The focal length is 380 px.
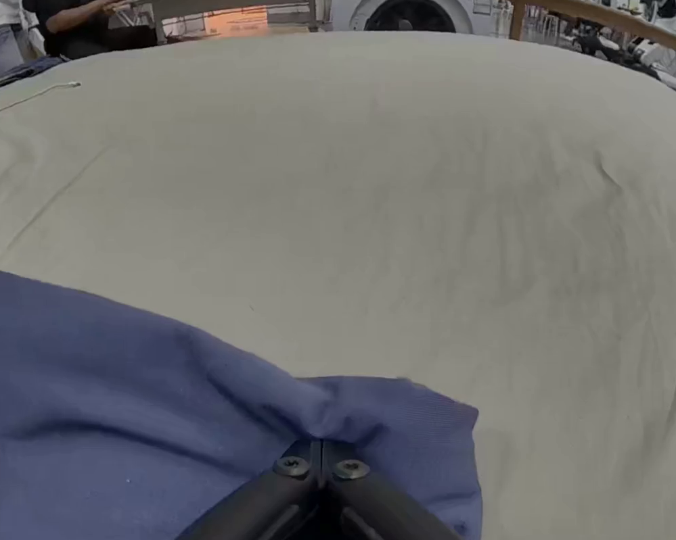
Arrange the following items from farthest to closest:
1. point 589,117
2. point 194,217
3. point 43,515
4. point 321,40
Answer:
point 321,40, point 589,117, point 194,217, point 43,515

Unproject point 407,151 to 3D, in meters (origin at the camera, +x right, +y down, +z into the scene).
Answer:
(0.053, -0.089, 0.278)

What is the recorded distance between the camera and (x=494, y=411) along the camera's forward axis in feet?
0.438

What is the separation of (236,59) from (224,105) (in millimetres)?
254

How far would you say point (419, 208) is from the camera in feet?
0.737

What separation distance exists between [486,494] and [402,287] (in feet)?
0.320

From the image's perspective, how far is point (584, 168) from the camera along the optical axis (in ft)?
0.888

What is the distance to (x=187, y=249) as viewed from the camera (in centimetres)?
19.9

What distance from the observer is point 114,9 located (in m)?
1.246

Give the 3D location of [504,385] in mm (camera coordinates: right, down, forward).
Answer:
(67, 46, 140)

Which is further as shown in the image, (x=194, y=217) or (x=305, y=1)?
(x=305, y=1)

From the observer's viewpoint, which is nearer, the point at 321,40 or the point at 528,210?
the point at 528,210

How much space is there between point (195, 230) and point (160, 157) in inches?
4.58

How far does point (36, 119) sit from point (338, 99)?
437 mm

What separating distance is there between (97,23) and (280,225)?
1.940m

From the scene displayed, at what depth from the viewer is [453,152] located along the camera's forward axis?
279 mm

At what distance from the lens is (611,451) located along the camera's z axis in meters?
0.117

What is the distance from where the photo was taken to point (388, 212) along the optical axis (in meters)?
0.222

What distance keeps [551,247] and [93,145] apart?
0.393 m

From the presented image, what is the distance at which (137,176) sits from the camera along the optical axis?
0.261 m

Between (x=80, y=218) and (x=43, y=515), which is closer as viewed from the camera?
(x=43, y=515)

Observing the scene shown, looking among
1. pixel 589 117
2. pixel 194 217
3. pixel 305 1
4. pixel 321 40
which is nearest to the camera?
pixel 194 217

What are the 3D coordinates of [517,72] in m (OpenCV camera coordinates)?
(0.278, -0.302, 0.503)
